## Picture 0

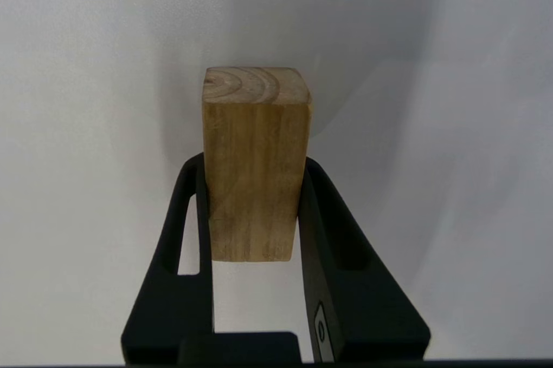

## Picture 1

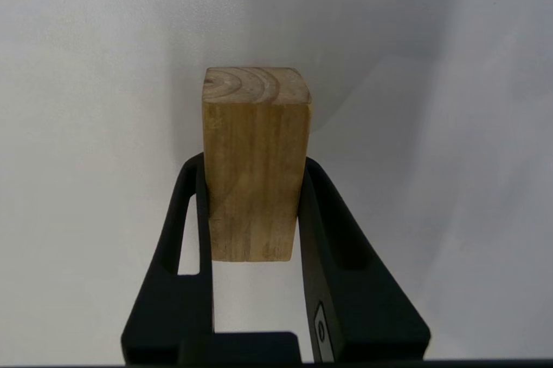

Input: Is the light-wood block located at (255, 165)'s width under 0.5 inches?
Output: no
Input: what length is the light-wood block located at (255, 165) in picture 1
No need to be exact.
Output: ~3 inches
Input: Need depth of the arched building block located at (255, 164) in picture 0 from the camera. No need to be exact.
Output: ~4 inches
